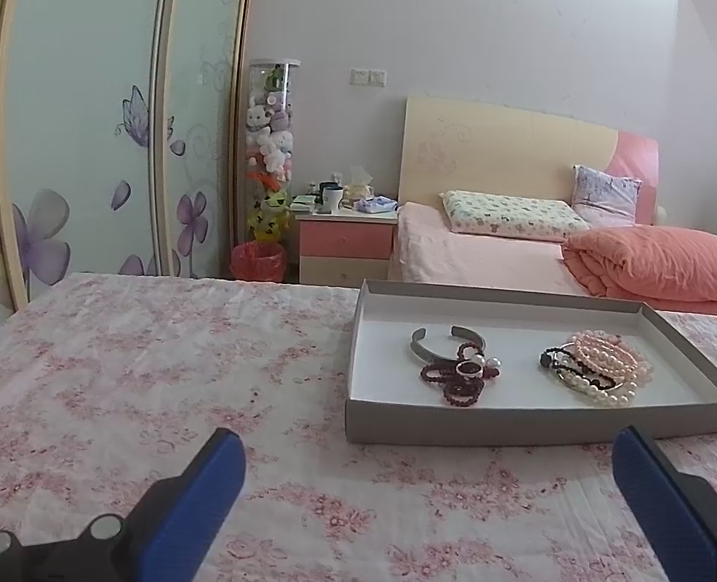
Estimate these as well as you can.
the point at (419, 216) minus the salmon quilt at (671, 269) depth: 3.2 feet
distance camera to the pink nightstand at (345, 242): 6.8 feet
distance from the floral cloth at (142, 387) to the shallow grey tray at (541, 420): 1.0 feet
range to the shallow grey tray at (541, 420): 0.9 feet
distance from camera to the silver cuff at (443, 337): 1.4 feet
